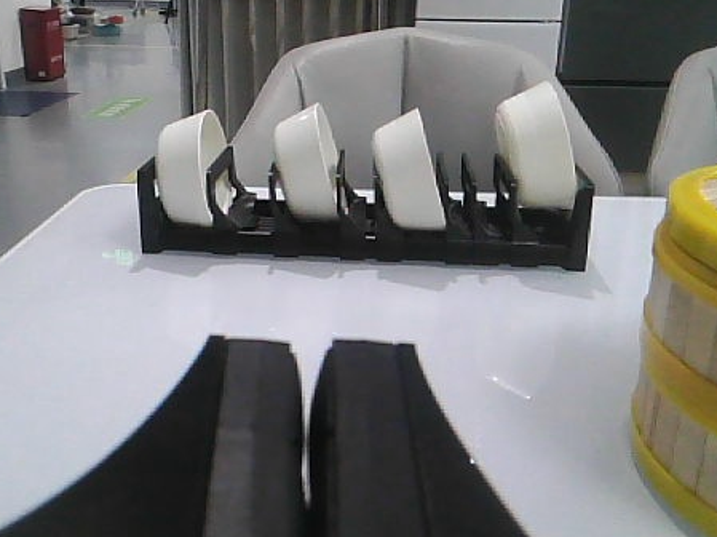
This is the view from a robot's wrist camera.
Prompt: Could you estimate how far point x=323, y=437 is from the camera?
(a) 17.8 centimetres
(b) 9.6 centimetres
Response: b

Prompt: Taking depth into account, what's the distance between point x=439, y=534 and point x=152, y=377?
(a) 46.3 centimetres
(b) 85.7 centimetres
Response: a

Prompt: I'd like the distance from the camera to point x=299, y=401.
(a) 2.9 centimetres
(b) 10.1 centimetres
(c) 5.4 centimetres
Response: b

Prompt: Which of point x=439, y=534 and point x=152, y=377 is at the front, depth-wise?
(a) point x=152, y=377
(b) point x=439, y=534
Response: b

